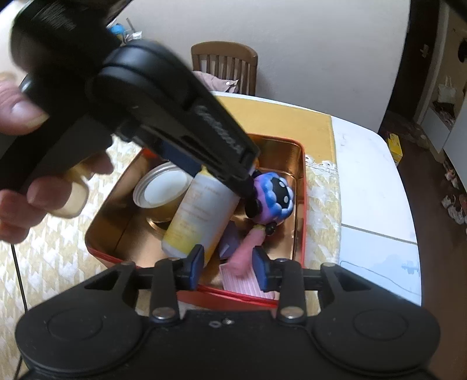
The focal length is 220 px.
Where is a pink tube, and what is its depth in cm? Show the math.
Pixel: (239, 263)
Opposite edges: (233, 273), (264, 226)
Span in the image = sqrt((264 - 233)**2 + (273 - 226)**2) = 56 px
Real span ~ 5.3 cm
Distance = focal length * real span / span in the image = 220 * 5.3 / 56 = 20.8 cm
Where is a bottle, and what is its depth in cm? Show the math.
Pixel: (206, 209)
Opposite edges: (178, 207), (223, 230)
Span in the image = sqrt((223 - 178)**2 + (230 - 207)**2) = 51 px
Real span ~ 4.2 cm
Distance = focal length * real span / span in the image = 220 * 4.2 / 51 = 18.1 cm
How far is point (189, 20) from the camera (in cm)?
83.3
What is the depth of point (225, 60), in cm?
94.2
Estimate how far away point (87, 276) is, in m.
0.196
